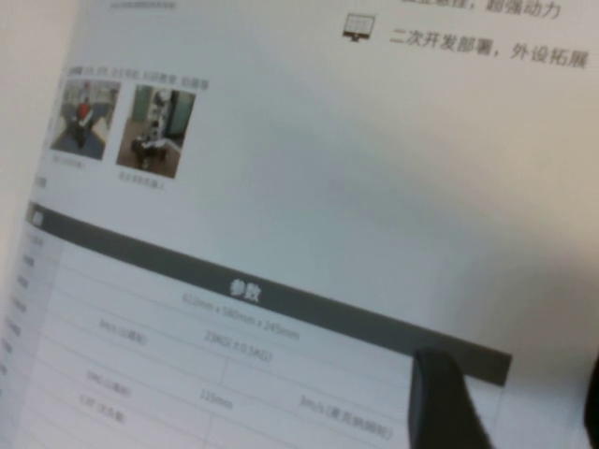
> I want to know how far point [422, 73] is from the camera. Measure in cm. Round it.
I'd say 15 centimeters.
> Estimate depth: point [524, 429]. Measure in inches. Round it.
5 inches or so.
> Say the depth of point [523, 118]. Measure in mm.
I'd estimate 135 millimeters.
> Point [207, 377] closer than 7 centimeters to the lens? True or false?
false
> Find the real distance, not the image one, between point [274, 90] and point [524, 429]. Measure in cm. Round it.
Roughly 11 centimeters.
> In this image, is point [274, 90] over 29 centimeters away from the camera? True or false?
false
